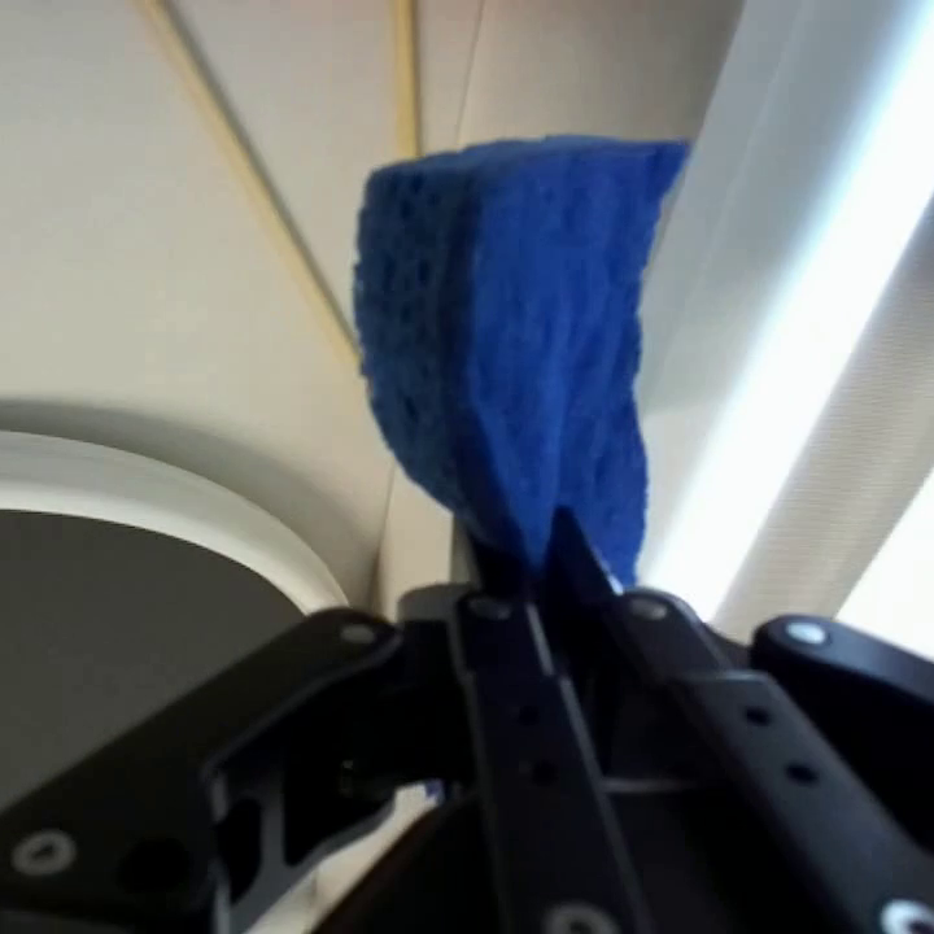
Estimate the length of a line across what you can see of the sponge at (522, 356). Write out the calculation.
Physical size ≈ 4.6 cm
Endpoints: (358, 338), (637, 370)
Apparent size = √((637 - 358)² + (370 - 338)²) = 281 px
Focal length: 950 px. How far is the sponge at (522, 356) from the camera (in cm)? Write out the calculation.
Distance = focal length × physical size / apparent size = 950 × 4.6 / 281 = 15.6 cm
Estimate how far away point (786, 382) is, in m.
0.295
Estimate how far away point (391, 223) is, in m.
0.144
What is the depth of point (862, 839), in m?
0.078
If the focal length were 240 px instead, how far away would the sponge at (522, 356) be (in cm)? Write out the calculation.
Distance = focal length × physical size / apparent size = 240 × 4.6 / 281 = 3.9 cm
